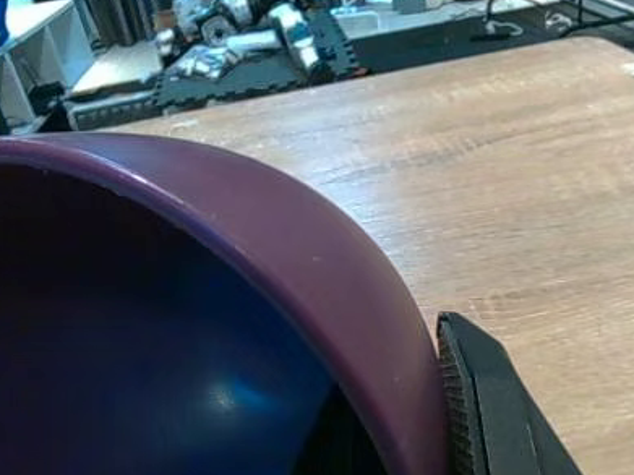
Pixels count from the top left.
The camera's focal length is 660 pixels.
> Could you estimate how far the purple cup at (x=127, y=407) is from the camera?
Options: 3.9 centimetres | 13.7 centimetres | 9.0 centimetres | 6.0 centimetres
13.7 centimetres
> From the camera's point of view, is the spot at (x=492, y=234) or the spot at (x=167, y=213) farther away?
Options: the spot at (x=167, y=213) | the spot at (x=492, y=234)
the spot at (x=492, y=234)
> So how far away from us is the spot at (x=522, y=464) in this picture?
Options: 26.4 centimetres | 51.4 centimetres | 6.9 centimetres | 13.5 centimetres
6.9 centimetres
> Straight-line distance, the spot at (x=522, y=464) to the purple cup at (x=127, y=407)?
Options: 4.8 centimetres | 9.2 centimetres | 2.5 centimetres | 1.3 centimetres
9.2 centimetres
